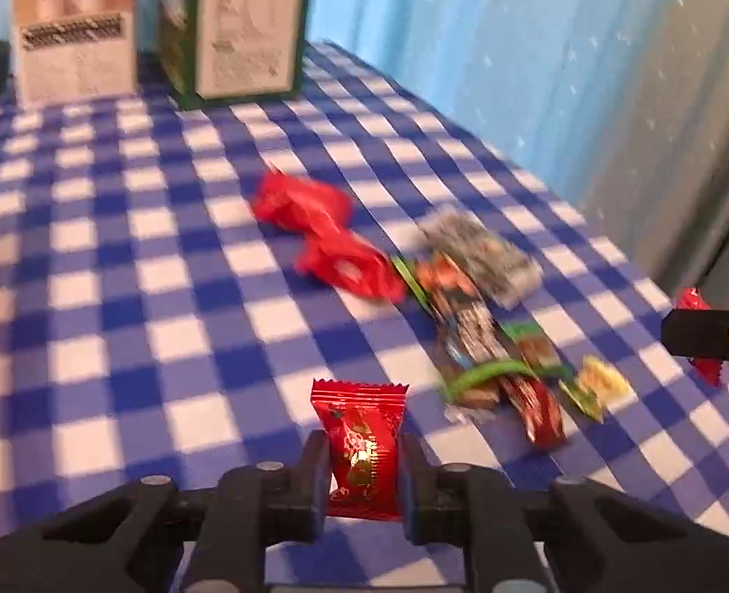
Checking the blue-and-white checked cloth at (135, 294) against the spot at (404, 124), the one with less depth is the blue-and-white checked cloth at (135, 294).
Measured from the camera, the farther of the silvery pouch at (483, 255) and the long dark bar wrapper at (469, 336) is the silvery pouch.
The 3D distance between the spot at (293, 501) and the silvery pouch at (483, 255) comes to 26.0 cm.
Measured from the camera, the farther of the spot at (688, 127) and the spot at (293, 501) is the spot at (688, 127).
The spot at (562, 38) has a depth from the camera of 79.4 cm.
